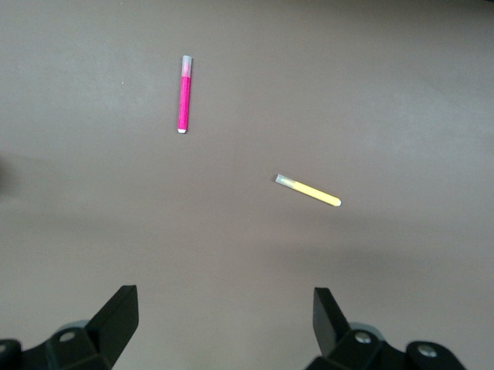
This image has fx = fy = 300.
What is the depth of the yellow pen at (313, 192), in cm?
58.7
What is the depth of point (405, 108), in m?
0.559
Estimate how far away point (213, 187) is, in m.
0.568
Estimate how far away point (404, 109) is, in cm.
55.9
